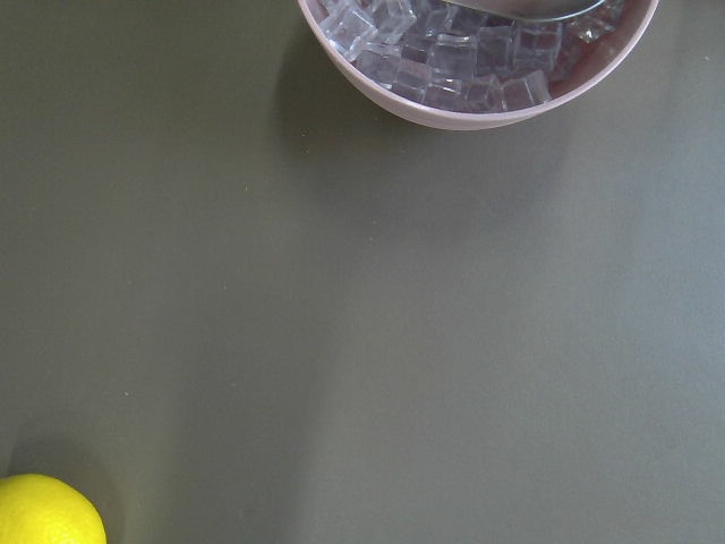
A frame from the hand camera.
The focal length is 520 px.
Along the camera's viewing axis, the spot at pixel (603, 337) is 35.1 cm out.
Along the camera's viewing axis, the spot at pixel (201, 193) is 35.7 cm out.
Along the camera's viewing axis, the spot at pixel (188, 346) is 35.1 cm out.
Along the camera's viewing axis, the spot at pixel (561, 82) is 29.7 cm out.
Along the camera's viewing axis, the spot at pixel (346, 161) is 35.9 cm out.
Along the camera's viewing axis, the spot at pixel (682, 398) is 34.8 cm out.
